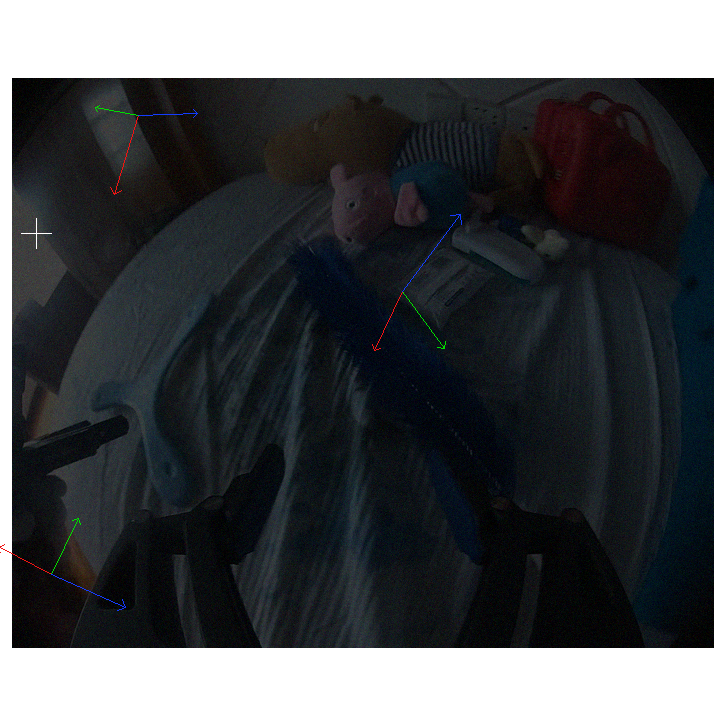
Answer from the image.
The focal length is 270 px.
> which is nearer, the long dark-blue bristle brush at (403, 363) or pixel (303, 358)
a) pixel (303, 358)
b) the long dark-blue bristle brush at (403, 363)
b) the long dark-blue bristle brush at (403, 363)
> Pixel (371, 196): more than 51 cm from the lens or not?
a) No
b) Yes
a) No
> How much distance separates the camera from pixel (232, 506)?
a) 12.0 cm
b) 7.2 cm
b) 7.2 cm
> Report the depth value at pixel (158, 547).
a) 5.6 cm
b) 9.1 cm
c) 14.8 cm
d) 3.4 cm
a) 5.6 cm
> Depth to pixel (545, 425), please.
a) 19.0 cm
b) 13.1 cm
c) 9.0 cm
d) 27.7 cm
a) 19.0 cm
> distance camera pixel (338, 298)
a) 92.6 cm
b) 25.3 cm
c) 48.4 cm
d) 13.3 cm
b) 25.3 cm
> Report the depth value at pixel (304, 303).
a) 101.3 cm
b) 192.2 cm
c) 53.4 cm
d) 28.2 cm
d) 28.2 cm
